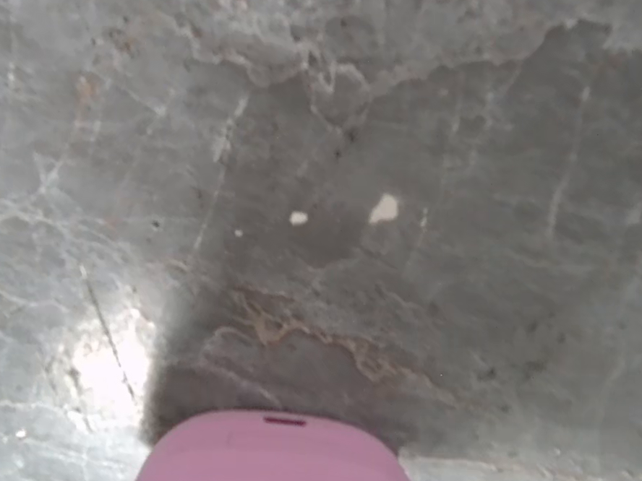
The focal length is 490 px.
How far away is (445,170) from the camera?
9.4cm

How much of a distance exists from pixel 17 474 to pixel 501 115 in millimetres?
127

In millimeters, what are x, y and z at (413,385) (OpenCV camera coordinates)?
(19, 29, 107)

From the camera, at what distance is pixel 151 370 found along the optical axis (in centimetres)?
10.2

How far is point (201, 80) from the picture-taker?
0.086m

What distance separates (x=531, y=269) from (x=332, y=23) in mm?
59

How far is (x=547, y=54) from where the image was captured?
8.9cm

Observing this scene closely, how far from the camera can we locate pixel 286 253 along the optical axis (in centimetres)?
9.7

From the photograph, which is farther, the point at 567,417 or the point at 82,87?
the point at 567,417

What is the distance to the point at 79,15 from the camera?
0.082 m

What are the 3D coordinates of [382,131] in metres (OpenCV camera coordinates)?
(0.011, -0.019, 0.091)

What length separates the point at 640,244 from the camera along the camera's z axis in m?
0.101

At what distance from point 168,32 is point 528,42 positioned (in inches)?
2.49

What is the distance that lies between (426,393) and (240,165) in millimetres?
61

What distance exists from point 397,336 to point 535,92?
0.166 ft

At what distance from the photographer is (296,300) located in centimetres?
10.0

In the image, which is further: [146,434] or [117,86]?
[146,434]

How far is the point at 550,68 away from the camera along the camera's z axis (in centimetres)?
9.0

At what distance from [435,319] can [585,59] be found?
0.052m

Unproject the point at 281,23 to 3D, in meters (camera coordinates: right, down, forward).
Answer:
(-0.007, -0.035, 0.084)
